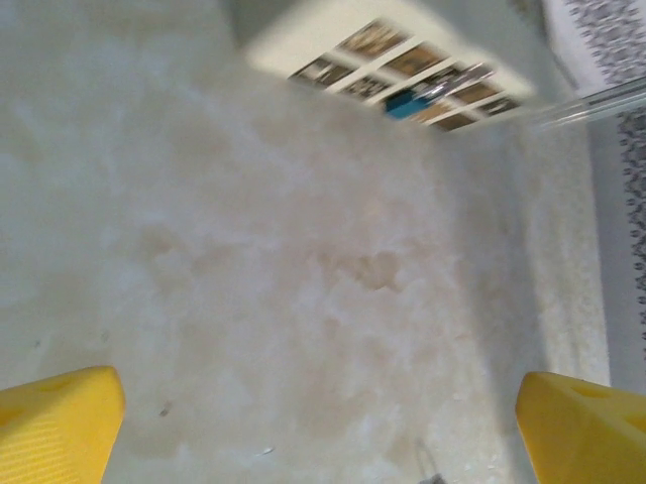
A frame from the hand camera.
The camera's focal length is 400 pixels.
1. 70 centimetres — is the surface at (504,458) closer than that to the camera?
Yes.
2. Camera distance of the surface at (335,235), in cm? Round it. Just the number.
24
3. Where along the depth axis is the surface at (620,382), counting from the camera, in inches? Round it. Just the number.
26
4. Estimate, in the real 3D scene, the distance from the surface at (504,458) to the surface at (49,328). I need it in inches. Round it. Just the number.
15
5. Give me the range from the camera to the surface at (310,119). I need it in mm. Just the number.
236
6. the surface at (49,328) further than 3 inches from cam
Yes.
